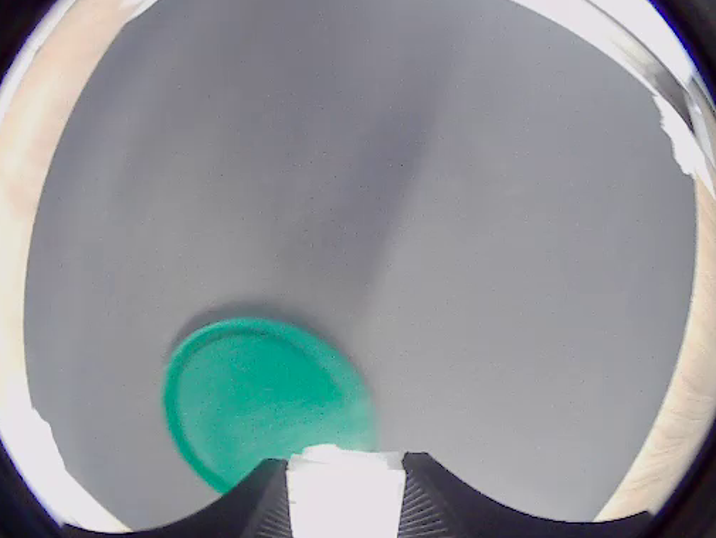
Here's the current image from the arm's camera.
Does the green lid at [265, 398] sit beyond the 8 centimetres mark from the camera? Answer yes or no.
yes
Distance from pixel [565, 506] to pixel [576, 108]? (in cm)
19.6 centimetres
So how far away from us is pixel [211, 276] in this picture? (in cm)
14.2 centimetres
How far apart, point to point, are pixel [633, 335] and the green lid at [265, 398]? (in cm)
15.9 centimetres
Compute the depth of pixel [122, 453] in camera coordinates. (in cm)
14.1 centimetres
